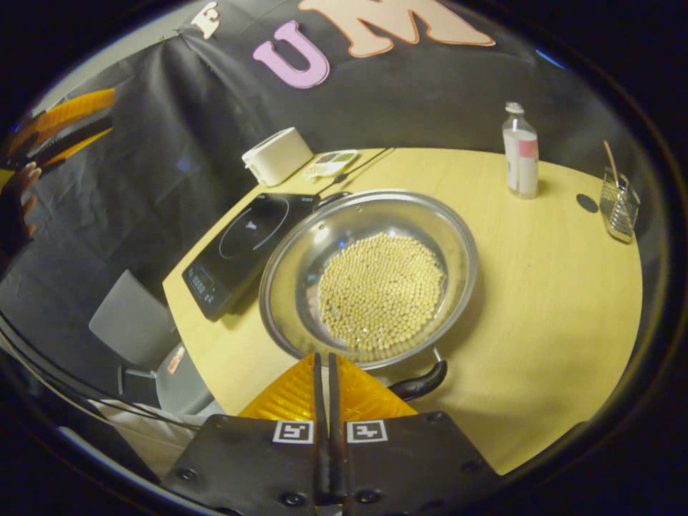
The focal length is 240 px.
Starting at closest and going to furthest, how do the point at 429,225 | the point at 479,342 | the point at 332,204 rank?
the point at 479,342
the point at 429,225
the point at 332,204

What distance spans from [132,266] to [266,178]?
0.775m

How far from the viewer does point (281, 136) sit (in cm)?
64.0

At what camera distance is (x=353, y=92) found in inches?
18.67

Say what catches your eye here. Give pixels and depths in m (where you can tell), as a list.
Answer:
- grey chair [134,322]: 0.578 m
- white toaster [277,153]: 0.652 m
- shallow steel pot [292,287]: 0.276 m
- wire cup [620,203]
- table [542,287]
- small divided dish [331,163]: 0.624 m

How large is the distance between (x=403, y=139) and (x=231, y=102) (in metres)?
0.768

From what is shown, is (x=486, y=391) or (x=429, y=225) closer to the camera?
(x=486, y=391)

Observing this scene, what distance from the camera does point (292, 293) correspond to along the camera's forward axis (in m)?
0.272

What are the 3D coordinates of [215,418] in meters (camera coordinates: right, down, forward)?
(-0.045, 0.067, 0.054)

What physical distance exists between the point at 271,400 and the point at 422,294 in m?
0.197

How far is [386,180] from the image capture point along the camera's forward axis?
0.491m

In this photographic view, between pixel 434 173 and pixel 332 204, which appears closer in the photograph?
pixel 332 204

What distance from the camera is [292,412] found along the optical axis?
0.246 ft

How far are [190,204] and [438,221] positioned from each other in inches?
40.29

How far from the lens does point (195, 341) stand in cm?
31.2

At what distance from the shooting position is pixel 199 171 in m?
0.811

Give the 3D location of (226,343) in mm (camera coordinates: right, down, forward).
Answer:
(-175, 148, 291)

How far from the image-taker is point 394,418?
0.064 meters
